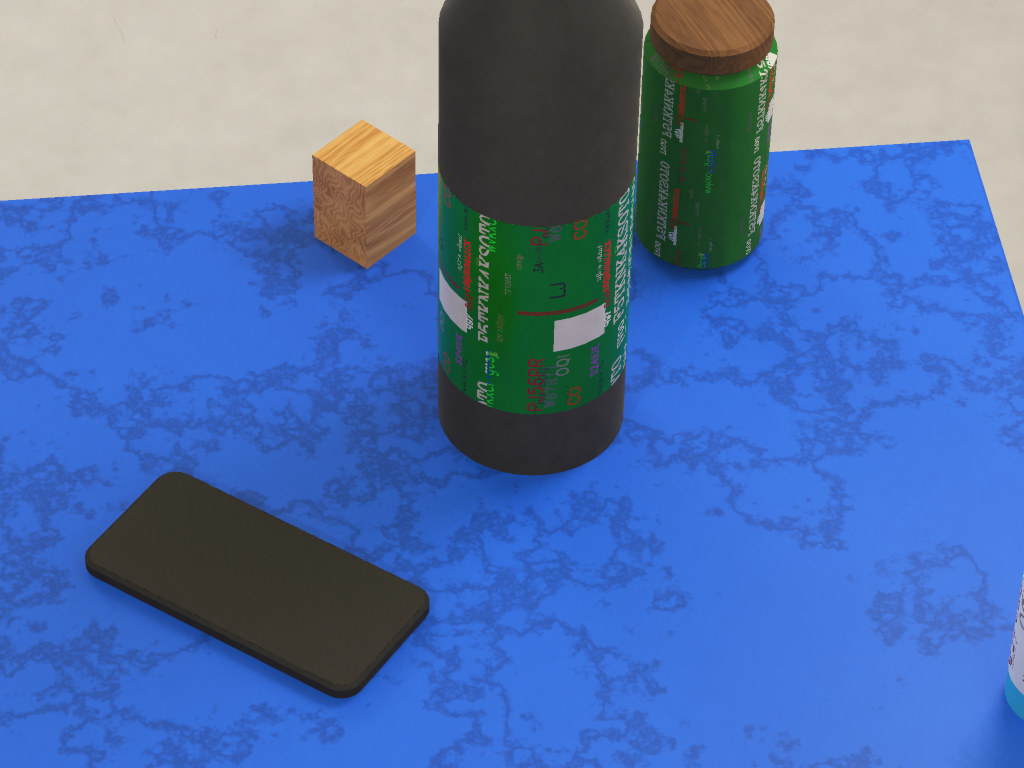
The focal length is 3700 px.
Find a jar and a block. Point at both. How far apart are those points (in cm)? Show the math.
Jar: at (705, 130), depth ≈ 175.2 cm
Block: at (364, 193), depth ≈ 178.5 cm
Difference in the image plane ≈ 16.5 cm
Depth difference = 178.5 - 175.2 = 3.3 cm
Straight-line distance = √(difference in the image plane² + depth difference²) = √(16.5² + 3.3²) = 16.8 cm
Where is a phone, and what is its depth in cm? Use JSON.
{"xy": [258, 584], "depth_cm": 165.7}
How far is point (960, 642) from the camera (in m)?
1.65
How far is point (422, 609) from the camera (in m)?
1.65
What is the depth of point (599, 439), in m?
1.72
